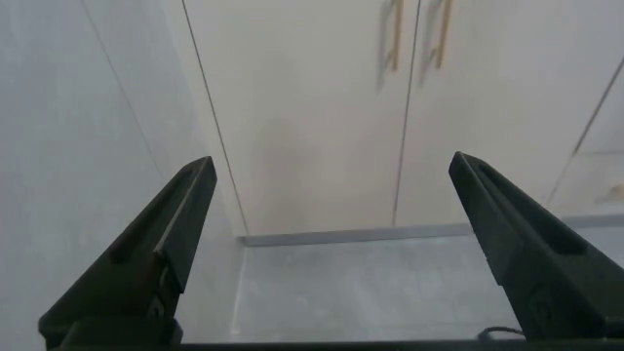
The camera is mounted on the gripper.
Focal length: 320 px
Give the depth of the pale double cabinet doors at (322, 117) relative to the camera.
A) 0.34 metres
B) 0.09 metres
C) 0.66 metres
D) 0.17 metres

C

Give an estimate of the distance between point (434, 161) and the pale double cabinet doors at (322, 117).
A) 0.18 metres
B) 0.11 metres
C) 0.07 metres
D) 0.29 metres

D

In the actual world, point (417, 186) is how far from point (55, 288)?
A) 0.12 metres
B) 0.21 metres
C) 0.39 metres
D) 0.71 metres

D

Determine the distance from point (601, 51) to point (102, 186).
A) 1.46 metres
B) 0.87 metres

B

